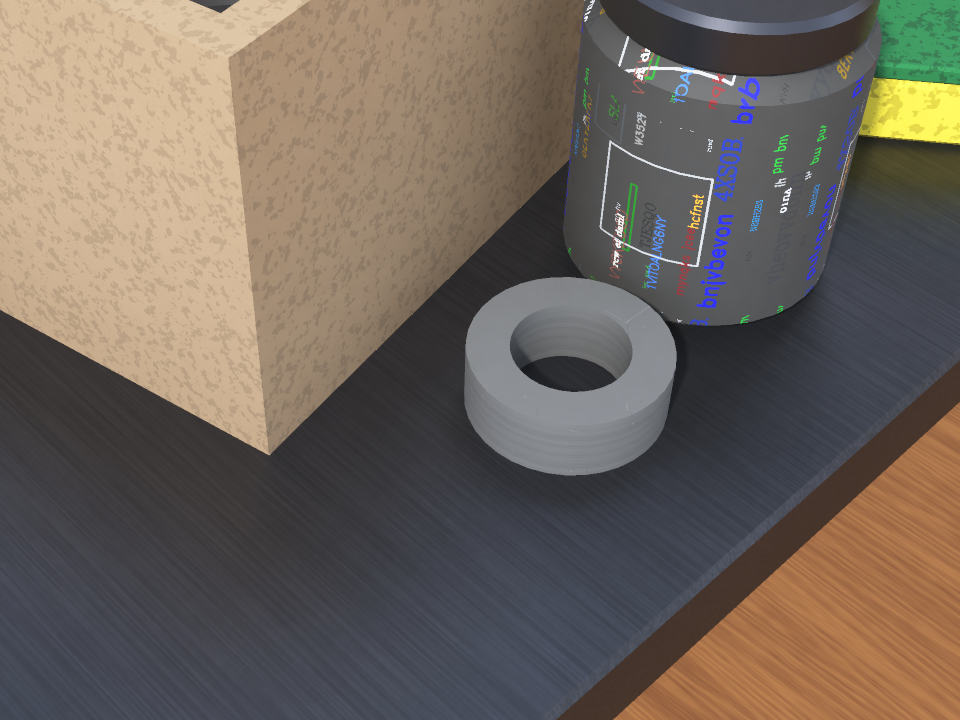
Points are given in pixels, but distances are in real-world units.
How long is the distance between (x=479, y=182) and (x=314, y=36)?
0.363 feet

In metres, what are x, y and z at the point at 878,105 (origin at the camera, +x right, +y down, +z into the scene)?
(0.128, -0.082, 0.478)

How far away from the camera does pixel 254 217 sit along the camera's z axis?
1.085 ft

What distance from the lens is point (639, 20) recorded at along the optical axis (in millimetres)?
363

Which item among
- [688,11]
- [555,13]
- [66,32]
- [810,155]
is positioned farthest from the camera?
[555,13]

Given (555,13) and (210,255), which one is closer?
(210,255)

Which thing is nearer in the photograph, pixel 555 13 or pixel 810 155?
pixel 810 155

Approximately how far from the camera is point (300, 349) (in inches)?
14.73

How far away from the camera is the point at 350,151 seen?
1.164ft

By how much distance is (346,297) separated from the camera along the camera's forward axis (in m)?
0.384

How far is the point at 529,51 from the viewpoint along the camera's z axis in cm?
41.7

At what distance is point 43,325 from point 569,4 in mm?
173

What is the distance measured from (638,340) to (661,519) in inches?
1.91

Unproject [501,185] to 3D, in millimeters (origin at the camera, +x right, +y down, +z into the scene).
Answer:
(6, -51, 438)

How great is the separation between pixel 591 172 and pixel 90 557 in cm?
16.4

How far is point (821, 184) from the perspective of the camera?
39.0 cm

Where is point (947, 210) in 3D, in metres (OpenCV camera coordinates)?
(0.145, -0.046, 0.463)

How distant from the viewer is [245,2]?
31.3 centimetres

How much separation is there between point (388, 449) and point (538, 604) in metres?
0.061

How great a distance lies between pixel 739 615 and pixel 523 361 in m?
0.893

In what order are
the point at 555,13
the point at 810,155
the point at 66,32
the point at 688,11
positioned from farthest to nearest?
the point at 555,13, the point at 810,155, the point at 688,11, the point at 66,32

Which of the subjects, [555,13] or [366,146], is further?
[555,13]

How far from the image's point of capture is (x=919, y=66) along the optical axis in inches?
18.39
